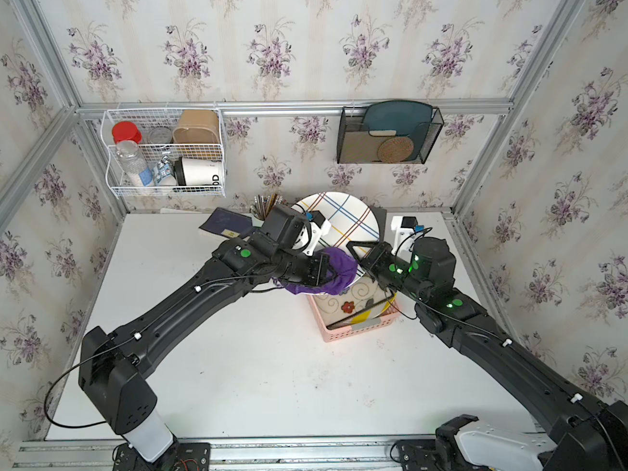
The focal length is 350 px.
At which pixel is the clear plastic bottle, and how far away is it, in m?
(127, 151), 0.868 m
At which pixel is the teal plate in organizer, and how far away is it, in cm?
(412, 120), 96.4 cm
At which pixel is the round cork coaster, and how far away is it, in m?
(393, 149), 0.987 m
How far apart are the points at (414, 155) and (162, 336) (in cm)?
85.8
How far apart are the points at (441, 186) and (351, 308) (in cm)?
58.6
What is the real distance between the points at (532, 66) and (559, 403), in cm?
83.6
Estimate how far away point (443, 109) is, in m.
0.96
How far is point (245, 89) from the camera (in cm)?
95.8
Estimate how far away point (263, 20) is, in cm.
83.5
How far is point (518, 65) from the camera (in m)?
0.91
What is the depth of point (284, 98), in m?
0.98
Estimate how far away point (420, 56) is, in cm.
89.7
